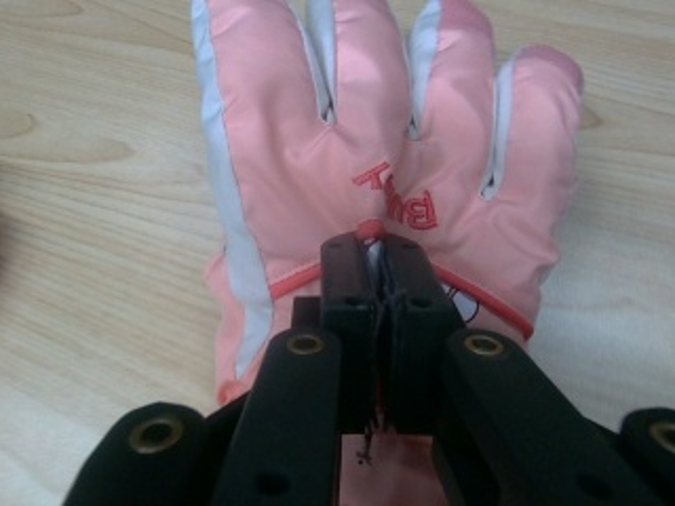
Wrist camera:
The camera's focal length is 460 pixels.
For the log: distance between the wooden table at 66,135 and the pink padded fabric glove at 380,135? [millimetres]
140 millimetres
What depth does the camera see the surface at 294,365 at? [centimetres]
6.8 centimetres
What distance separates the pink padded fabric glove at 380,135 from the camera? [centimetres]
11.6 centimetres
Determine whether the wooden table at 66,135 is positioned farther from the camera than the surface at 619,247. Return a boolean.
True
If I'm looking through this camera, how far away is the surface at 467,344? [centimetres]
7.4 centimetres
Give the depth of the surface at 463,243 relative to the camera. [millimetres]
115 millimetres
